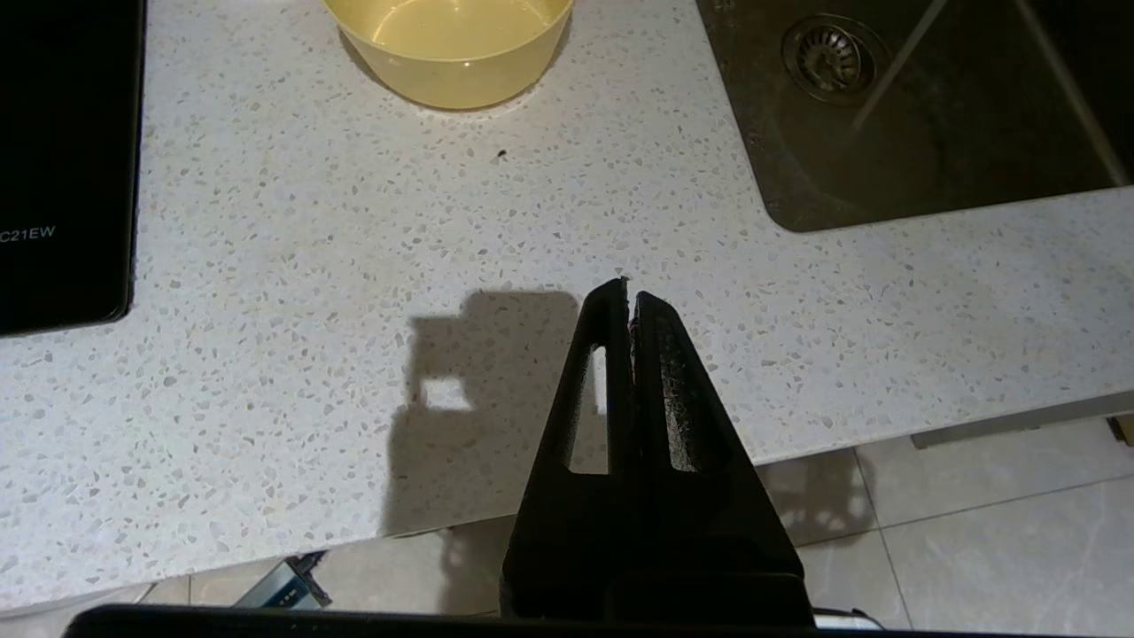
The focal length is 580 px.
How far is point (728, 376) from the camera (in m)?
0.25
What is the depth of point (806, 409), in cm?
24.8
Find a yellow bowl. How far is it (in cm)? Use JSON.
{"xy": [458, 69], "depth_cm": 25.4}
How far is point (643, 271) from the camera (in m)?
0.27
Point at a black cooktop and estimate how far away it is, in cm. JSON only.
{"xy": [73, 38], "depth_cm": 28.7}
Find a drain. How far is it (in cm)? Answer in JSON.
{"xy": [833, 51], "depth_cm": 31.4}
